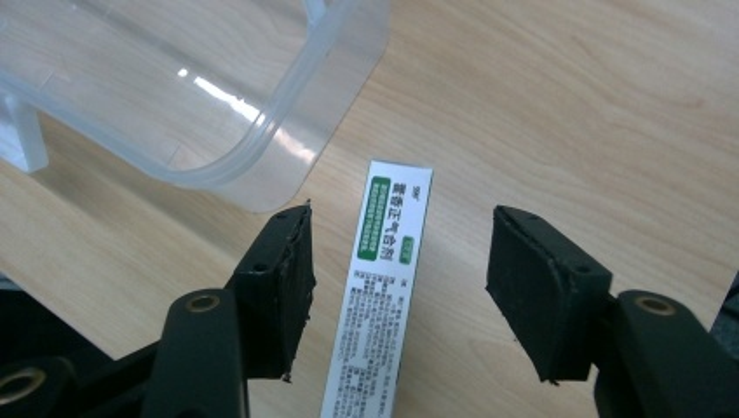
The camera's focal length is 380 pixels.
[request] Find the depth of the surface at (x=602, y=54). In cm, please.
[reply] 27.2 cm
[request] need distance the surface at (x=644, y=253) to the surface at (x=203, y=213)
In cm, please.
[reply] 29.4 cm
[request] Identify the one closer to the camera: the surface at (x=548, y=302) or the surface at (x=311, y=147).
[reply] the surface at (x=548, y=302)
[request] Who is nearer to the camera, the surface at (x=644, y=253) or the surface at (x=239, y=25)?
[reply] the surface at (x=644, y=253)
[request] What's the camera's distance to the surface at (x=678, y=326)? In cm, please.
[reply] 6.1 cm
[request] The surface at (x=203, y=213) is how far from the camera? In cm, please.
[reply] 25.9 cm
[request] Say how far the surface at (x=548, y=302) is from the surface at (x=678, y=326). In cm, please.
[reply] 2.0 cm
